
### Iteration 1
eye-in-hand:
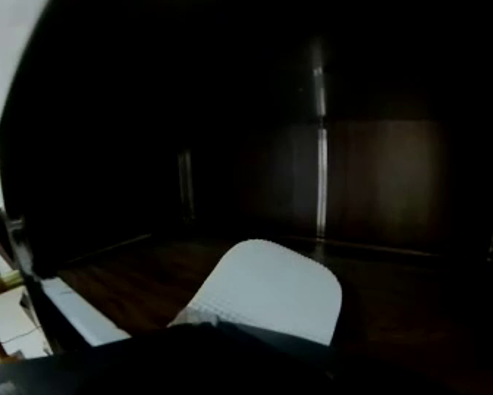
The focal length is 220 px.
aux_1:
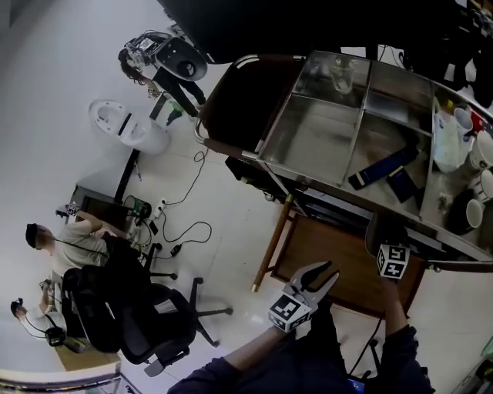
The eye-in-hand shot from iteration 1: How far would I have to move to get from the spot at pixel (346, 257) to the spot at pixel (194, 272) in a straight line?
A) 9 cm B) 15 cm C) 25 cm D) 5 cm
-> C

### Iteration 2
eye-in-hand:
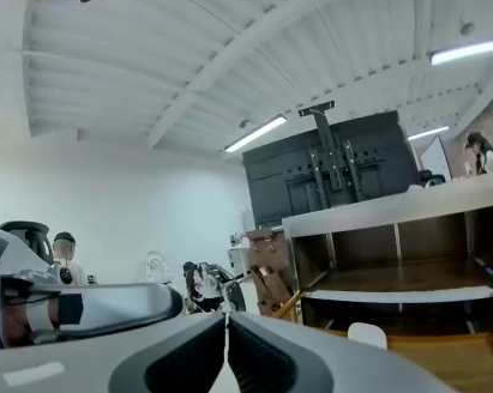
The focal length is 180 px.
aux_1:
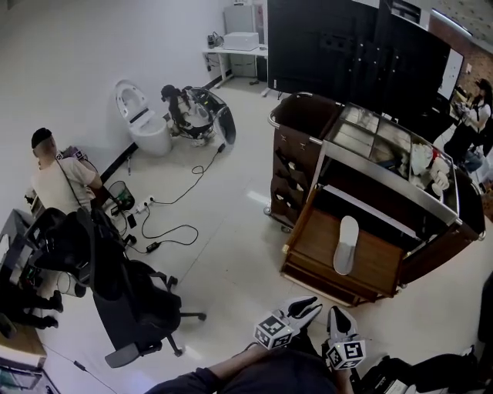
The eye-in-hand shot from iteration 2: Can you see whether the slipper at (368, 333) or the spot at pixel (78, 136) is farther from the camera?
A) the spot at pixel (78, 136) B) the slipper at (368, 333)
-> A
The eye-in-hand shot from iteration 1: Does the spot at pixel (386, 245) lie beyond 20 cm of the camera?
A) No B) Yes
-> B
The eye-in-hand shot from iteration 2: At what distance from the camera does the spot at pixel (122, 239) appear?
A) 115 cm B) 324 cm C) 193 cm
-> C
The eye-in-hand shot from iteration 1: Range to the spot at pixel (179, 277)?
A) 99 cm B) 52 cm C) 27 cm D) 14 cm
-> C
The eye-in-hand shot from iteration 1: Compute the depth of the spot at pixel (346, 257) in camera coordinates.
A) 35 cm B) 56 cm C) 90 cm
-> A
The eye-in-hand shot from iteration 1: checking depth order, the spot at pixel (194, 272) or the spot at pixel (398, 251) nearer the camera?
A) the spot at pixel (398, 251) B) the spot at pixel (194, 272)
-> B
